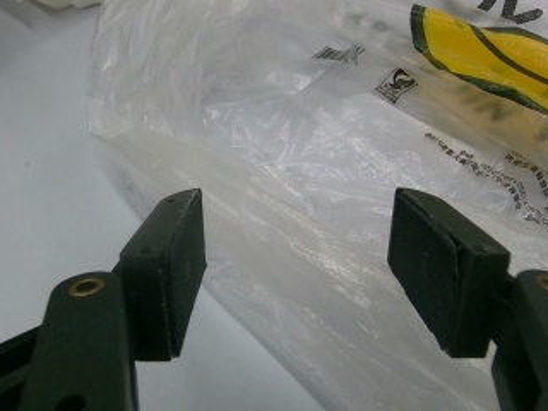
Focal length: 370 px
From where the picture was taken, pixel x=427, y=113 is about 7 inches away.
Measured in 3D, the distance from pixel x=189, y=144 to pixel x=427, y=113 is 5 inches.
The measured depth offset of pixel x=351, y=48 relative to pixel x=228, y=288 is 2 inches.
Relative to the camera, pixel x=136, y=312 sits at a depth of 3 inches.
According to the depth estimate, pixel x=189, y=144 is 8 inches from the camera.
